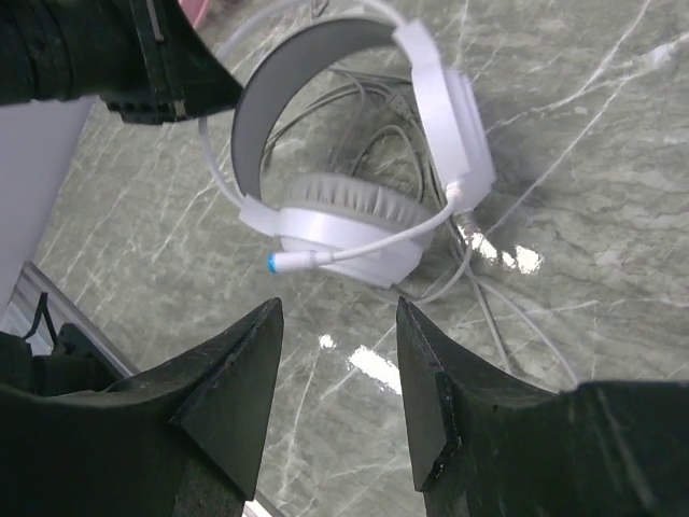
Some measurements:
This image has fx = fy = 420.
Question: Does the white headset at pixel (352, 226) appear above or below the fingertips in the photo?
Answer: Above.

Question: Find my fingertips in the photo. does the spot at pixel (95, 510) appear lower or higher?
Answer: Lower.

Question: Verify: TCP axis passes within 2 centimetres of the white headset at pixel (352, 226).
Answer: no

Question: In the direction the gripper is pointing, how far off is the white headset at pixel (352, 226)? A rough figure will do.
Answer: 3 inches.

